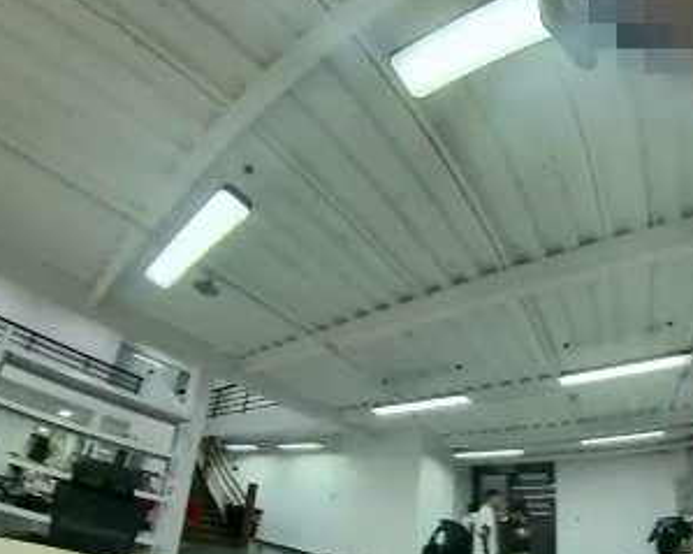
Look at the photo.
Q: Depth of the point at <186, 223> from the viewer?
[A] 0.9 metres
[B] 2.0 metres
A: B
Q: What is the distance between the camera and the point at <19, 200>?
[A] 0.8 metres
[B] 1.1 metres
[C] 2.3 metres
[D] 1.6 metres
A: C
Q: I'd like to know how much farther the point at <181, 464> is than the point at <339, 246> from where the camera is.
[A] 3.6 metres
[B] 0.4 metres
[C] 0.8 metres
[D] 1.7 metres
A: B
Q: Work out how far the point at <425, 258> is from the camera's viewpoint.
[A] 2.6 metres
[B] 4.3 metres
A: A
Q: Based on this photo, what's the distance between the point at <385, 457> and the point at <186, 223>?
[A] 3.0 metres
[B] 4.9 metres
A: B
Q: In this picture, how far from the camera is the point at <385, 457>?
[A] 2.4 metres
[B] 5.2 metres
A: B
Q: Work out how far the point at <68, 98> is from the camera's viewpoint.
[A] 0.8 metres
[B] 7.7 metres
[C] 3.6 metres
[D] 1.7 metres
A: D
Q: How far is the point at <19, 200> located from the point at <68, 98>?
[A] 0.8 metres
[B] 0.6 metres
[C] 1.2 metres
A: C
